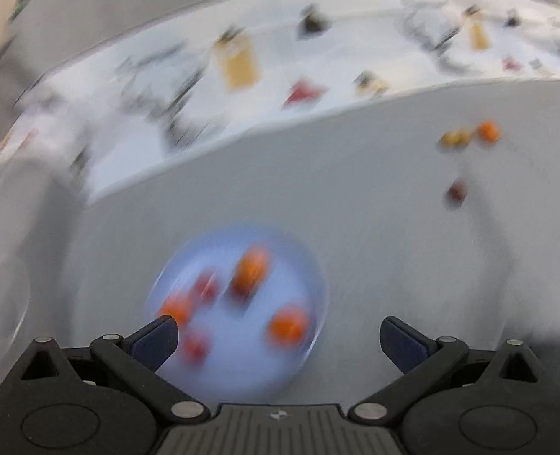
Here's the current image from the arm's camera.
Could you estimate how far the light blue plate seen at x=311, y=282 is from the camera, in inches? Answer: I'd say 13.1 in.
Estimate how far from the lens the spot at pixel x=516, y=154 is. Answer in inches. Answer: Around 16.4 in.
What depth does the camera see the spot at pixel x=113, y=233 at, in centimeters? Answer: It's roughly 44.8 cm from the lens.
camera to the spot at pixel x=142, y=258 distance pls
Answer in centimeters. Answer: Its depth is about 40.9 cm.
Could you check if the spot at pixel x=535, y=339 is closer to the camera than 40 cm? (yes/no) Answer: Yes
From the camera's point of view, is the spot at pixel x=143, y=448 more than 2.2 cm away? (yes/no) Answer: Yes
